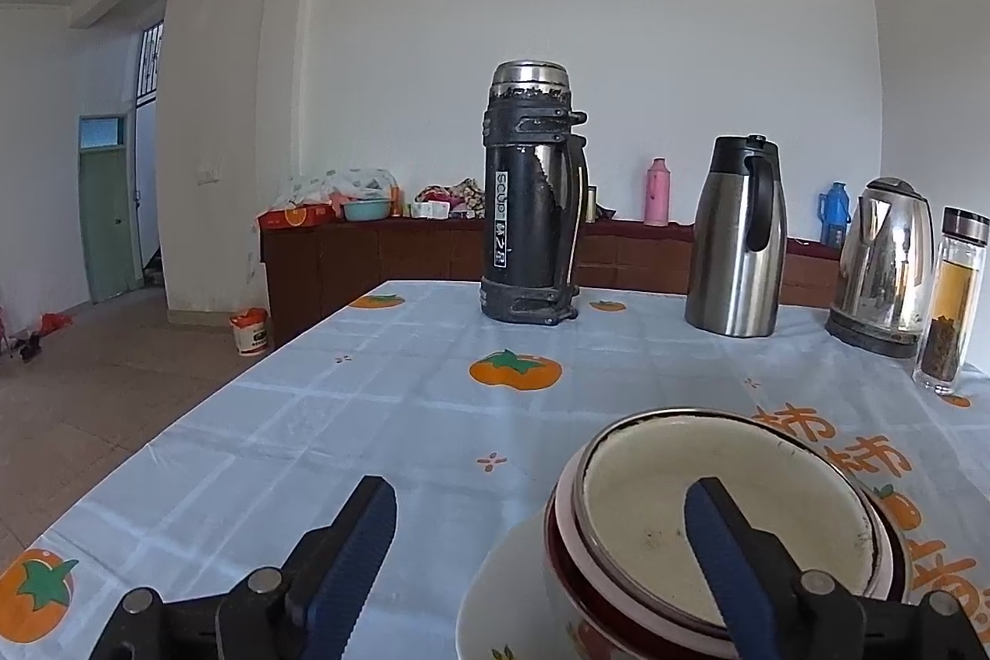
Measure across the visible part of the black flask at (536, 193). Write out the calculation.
True size ~ 12.9 cm
Opposite edges: (484, 192), (589, 194)
Size in pixels = sqrt((589 - 484)**2 + (194 - 192)**2) = 105 px
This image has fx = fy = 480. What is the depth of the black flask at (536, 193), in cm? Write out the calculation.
Distance = focal length * true size / size in pixels = 480 * 12.9 / 105 = 59.0 cm
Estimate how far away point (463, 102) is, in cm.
241.5
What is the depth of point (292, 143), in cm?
254.7
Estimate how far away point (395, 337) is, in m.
0.54
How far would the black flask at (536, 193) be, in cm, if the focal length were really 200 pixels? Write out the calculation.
Distance = focal length * true size / size in pixels = 200 * 12.9 / 105 = 24.6 cm
